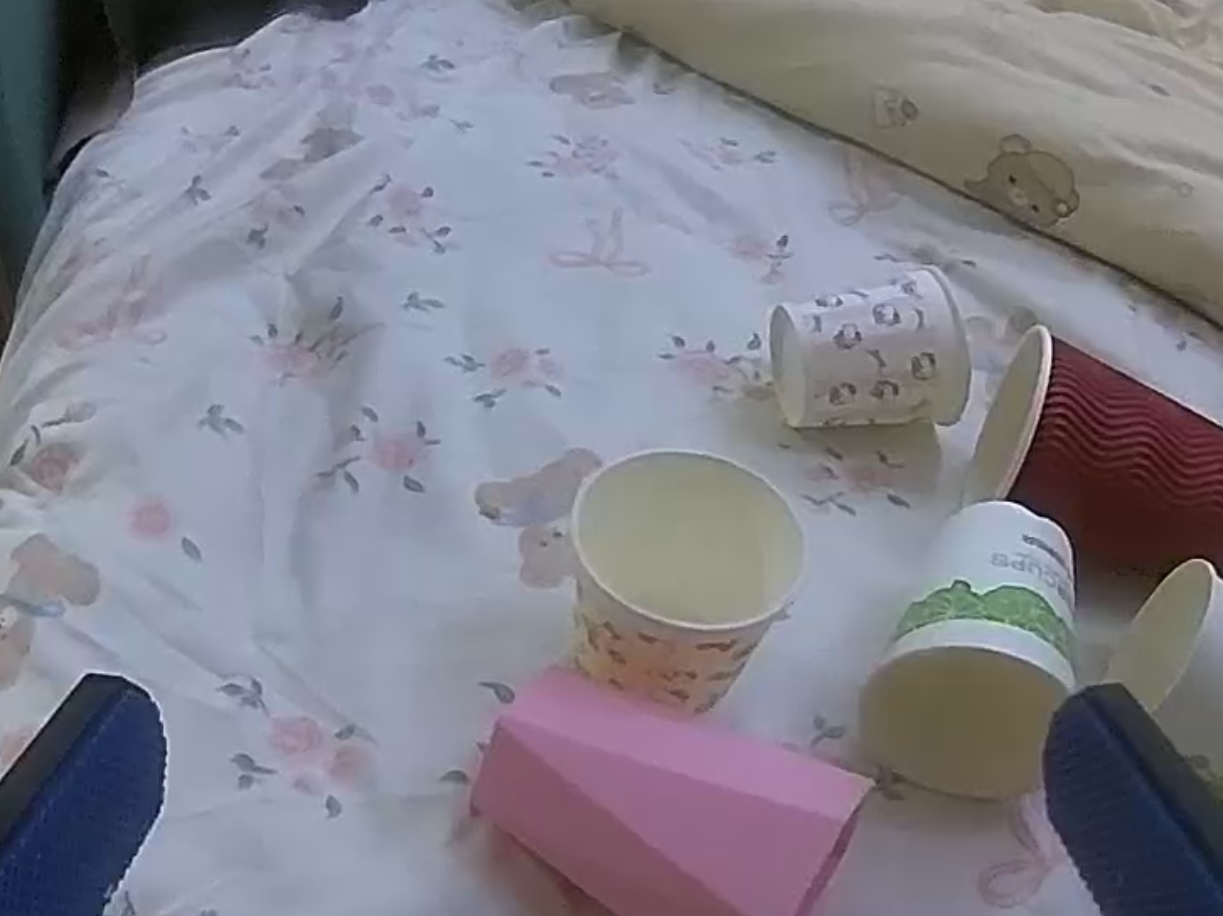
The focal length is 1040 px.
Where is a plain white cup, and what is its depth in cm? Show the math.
Location: (683, 537)
Opposite edges: (574, 541), (780, 609)
Span in the image = sqrt((780 - 574)**2 + (609 - 541)**2) = 217 px
True span ~ 6.1 cm
Distance = focal length * true span / span in the image = 1040 * 6.1 / 217 = 29.2 cm
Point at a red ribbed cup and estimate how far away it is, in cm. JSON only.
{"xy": [1151, 485], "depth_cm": 33.9}
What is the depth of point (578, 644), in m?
0.313
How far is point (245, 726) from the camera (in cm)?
29.8
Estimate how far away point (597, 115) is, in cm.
62.0
